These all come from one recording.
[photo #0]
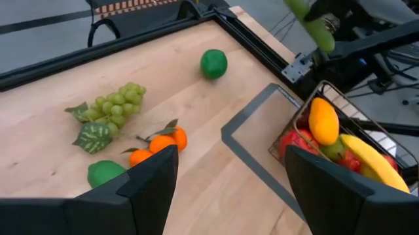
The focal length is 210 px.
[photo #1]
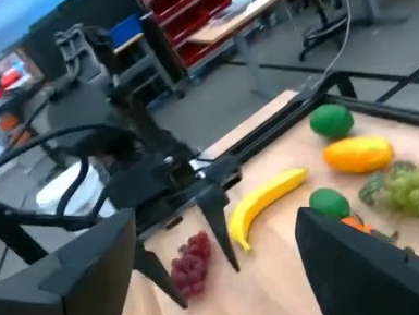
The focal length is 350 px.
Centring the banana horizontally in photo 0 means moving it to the left.
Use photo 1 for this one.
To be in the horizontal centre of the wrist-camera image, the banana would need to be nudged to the left.
